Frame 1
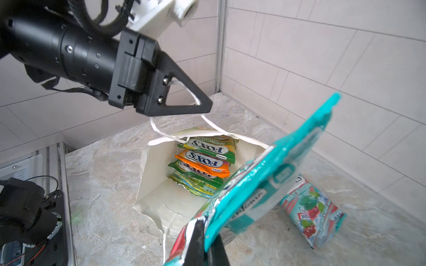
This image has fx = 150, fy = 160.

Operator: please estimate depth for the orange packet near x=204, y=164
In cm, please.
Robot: From the viewpoint of this photo, the orange packet near x=204, y=164 is 34.0 cm away.
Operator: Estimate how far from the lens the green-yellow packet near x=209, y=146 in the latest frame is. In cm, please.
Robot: In camera coordinates, the green-yellow packet near x=209, y=146 in the latest frame has a depth of 33.9 cm.
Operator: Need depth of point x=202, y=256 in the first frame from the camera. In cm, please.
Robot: Along the camera's viewing axis, point x=202, y=256 in the first frame is 6.4 cm out.
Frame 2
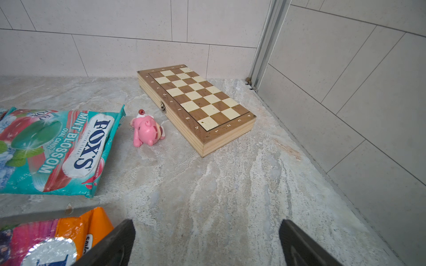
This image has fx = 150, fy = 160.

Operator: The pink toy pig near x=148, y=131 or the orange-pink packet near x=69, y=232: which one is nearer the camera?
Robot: Looking at the pink toy pig near x=148, y=131 and the orange-pink packet near x=69, y=232, what sits nearer the lens is the orange-pink packet.
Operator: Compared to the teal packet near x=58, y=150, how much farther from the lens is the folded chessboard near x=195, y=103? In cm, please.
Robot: Relative to the teal packet near x=58, y=150, the folded chessboard near x=195, y=103 is further back by 9.3 cm.
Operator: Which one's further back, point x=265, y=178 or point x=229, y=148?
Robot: Comparing point x=229, y=148 and point x=265, y=178, the more distant object is point x=229, y=148.
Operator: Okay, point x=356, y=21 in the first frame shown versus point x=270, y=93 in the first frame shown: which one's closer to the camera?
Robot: Point x=356, y=21 in the first frame shown and point x=270, y=93 in the first frame shown differ in depth, and the closer of them is point x=356, y=21 in the first frame shown.
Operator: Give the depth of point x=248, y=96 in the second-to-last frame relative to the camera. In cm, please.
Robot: The distance between the lens and point x=248, y=96 in the second-to-last frame is 65.4 cm.
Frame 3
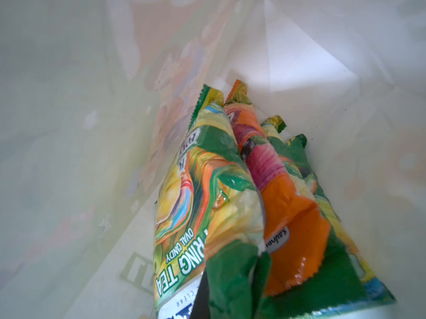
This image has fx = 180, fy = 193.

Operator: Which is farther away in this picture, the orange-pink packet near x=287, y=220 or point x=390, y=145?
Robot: Measured from the camera, the farther of the orange-pink packet near x=287, y=220 and point x=390, y=145 is point x=390, y=145.
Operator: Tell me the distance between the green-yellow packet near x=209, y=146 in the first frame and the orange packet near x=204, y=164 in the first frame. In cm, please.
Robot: From the green-yellow packet near x=209, y=146 in the first frame to the orange packet near x=204, y=164 in the first frame it is 3.9 cm.
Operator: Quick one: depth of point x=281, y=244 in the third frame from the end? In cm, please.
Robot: The estimated depth of point x=281, y=244 in the third frame from the end from the camera is 35.0 cm.
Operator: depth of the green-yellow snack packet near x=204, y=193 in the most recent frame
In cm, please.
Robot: The scene depth at the green-yellow snack packet near x=204, y=193 in the most recent frame is 9.5 cm.
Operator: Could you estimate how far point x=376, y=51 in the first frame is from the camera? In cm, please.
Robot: The camera's distance to point x=376, y=51 in the first frame comes out to 33.3 cm.
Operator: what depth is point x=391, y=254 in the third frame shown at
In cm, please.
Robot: Looking through the camera, point x=391, y=254 in the third frame shown is about 12.3 cm away.
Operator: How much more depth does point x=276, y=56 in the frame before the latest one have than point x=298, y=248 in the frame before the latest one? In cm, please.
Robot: Taking point x=298, y=248 in the frame before the latest one as the reference, point x=276, y=56 in the frame before the latest one is farther away by 29.0 cm.
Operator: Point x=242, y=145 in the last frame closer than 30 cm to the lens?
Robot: Yes
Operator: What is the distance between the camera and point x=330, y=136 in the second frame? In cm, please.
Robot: The photo places point x=330, y=136 in the second frame at a depth of 27.6 cm.
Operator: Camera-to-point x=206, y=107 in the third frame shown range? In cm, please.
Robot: From the look of it, point x=206, y=107 in the third frame shown is 13.2 cm from the camera.
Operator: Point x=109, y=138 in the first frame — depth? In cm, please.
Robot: The camera sees point x=109, y=138 in the first frame at a depth of 58.7 cm.
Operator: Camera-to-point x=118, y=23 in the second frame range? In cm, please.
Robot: Point x=118, y=23 in the second frame lies at roughly 33.1 cm from the camera.
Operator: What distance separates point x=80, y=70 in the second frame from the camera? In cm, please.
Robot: Seen from the camera, point x=80, y=70 in the second frame lies at a depth of 36.2 cm.
